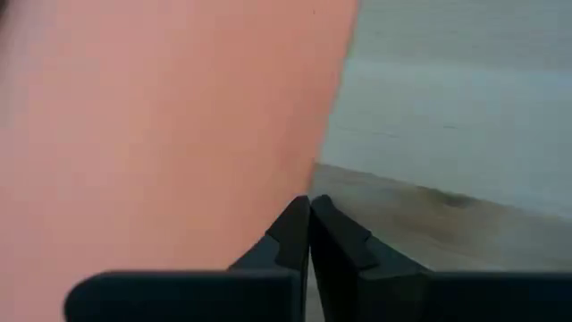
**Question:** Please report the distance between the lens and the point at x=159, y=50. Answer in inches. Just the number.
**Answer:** 6.1

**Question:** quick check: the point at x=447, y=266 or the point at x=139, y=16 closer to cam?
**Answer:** point at x=447, y=266

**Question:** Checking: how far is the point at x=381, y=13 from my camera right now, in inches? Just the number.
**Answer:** 4.2

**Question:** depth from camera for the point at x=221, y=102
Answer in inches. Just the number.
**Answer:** 5.2

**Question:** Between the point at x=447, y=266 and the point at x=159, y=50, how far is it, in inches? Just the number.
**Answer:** 6.4

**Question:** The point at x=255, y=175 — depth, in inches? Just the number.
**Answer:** 4.7

